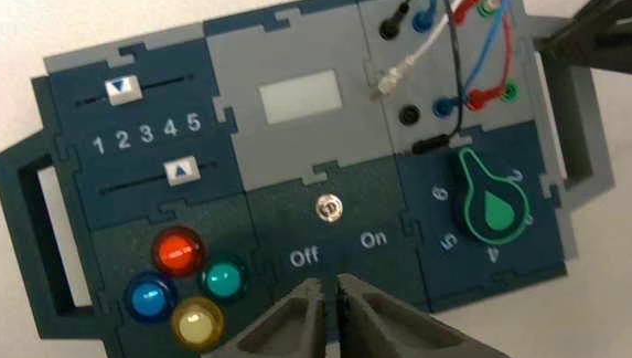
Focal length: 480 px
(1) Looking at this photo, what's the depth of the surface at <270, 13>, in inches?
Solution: Roughly 12.4 inches.
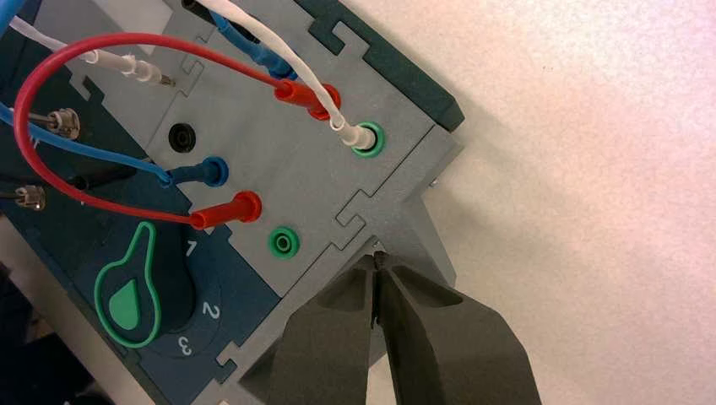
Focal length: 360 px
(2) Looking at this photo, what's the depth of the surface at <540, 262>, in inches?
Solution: Roughly 8.4 inches.
